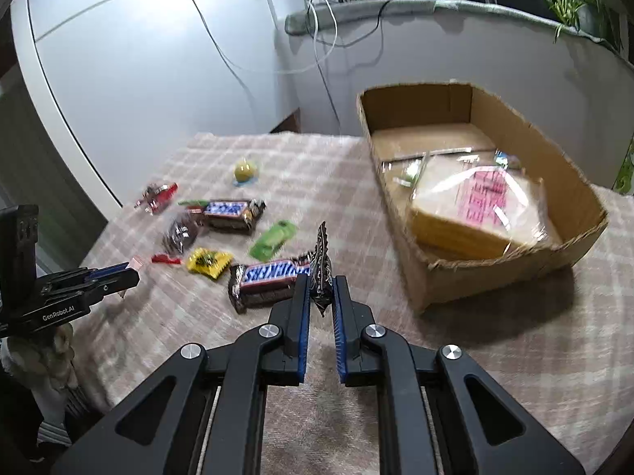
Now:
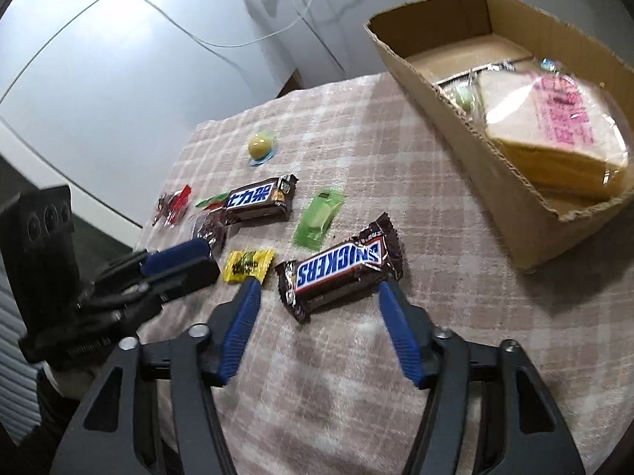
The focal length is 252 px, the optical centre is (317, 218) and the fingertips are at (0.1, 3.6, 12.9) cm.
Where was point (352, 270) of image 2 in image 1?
[285, 279]
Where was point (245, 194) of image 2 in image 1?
[222, 205]
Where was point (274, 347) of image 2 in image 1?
[212, 327]
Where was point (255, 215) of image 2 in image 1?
[226, 224]
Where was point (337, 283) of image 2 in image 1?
[273, 287]
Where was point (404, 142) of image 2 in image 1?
[356, 199]
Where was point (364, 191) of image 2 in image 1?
[313, 228]
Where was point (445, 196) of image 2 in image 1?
[373, 246]
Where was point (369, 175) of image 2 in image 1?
[320, 218]
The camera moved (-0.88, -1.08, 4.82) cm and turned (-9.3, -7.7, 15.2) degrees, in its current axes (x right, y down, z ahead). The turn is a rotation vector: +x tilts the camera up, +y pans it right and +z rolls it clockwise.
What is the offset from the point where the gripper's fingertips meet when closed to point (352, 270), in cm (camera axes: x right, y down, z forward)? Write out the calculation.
In image 1: (285, 279)
Lens distortion: small
With the camera's turn undone = (285, 279) rotated by (9.3, 7.7, -15.2) degrees = (330, 239)
Disparity in y = 239 - 270 = -31 px
Pixels from centre = 239 - 218 = 21 px
Depth = (focal length * move down - pixels from centre * move ahead) / disparity = (252 * (-1.08) - 21 * 4.82) / (-31) = (-272.16 - 101.22) / (-31) = -373.38 / (-31) = 12.0 cm
Right of the camera = (x - centre x) * depth / focal length = (352 - 317) * 12.0 / 252 = 1.7 cm
Down from the camera = (y - centre y) * depth / focal length = (270 - 218) * 12.0 / 252 = 2.5 cm
Offset = (right, down, depth) - fingertips = (1.7, 2.5, 12.0) - (0.1, 3.6, 12.9) = (1.6, -1.1, -0.9) cm
Between the fingers? maybe
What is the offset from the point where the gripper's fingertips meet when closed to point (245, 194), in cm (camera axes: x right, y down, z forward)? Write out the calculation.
In image 1: (222, 205)
Lens distortion: small
With the camera's turn undone = (222, 205) rotated by (9.3, 7.7, -15.2) degrees = (252, 186)
Disparity in y = 186 - 194 = -8 px, too small to triangulate
Depth by eye ≈ 20.2 cm
Right of the camera ≈ -6.0 cm
Down from the camera ≈ -2.0 cm
Offset = (right, down, depth) - fingertips = (-6.0, -2.0, 20.2) - (0.1, 3.6, 12.9) = (-6.1, -5.6, 7.3) cm
Between the fingers? no
